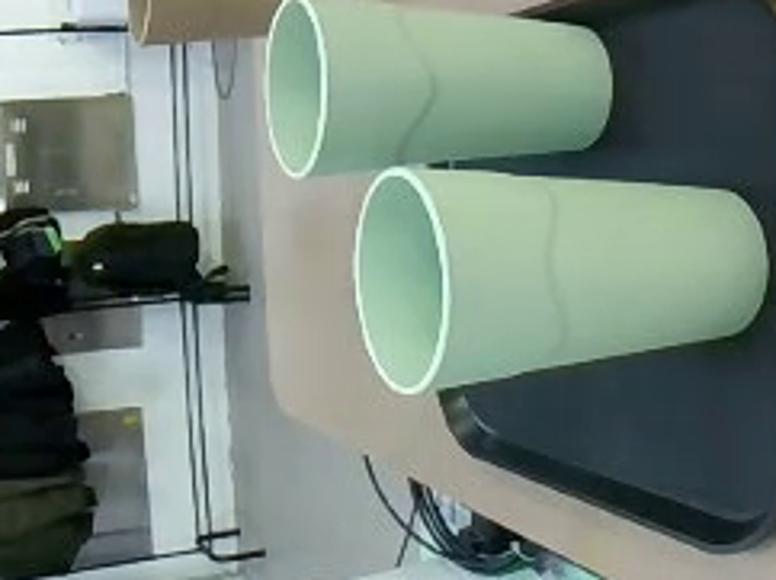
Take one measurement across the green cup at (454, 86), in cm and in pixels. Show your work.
Actual span ≈ 17.1 cm
Edges: (267, 86), (610, 86)
Span in pixels = 610 - 267 = 343 px
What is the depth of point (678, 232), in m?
0.455
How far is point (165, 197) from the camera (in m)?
4.109
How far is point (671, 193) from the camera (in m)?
0.470
